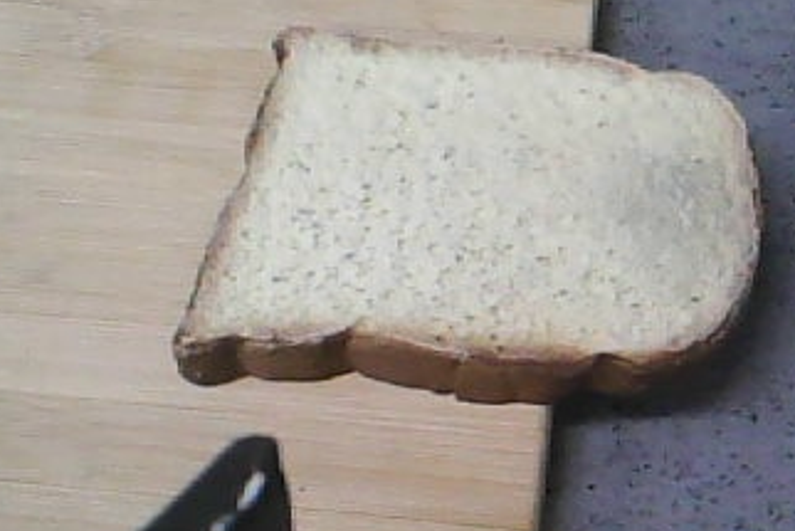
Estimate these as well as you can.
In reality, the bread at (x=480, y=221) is 13 centimeters wide.
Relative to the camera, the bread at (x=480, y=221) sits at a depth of 31 centimeters.
